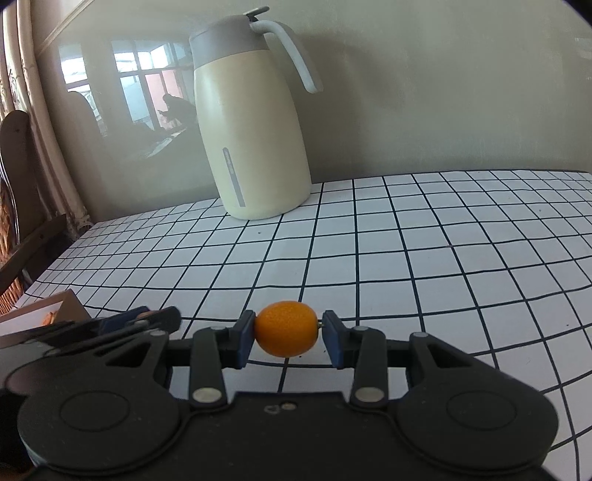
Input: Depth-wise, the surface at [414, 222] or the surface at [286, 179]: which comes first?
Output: the surface at [414, 222]
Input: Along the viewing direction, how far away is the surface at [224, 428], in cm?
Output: ~4.6 centimetres
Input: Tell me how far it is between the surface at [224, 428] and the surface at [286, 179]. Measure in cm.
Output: ~32.0 centimetres
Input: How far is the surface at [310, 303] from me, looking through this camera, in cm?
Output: ~21.8 centimetres
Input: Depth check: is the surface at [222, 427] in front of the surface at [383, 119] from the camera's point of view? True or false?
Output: true
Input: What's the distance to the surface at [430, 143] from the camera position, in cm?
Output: ~38.0 centimetres
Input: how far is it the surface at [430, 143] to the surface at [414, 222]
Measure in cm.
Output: ~19.7 centimetres
